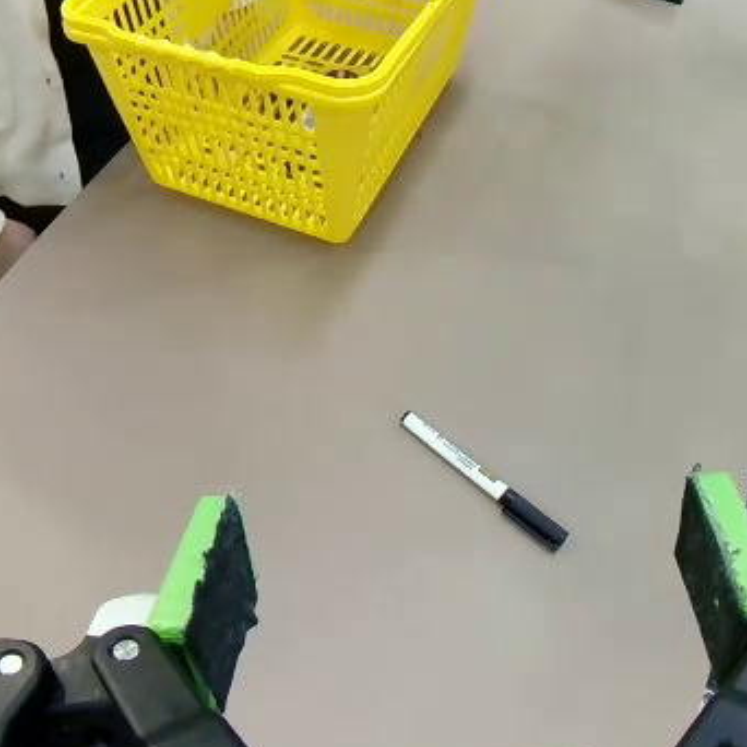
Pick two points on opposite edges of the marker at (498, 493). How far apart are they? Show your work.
Real span ≈ 13.6 cm
Endpoints: (403, 419), (561, 543)
Span in pixels = √((561 - 403)² + (543 - 419)²) = 201 px
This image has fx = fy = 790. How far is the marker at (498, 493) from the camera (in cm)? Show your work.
Depth = focal length · real span / span in pixels = 790 · 13.6 / 201 = 53.5 cm
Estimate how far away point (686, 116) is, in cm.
79.0
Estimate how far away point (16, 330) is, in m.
0.553
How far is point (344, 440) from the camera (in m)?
0.525
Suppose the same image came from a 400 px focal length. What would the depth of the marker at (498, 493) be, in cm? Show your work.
Depth = focal length · real span / span in pixels = 400 · 13.6 / 201 = 27.1 cm
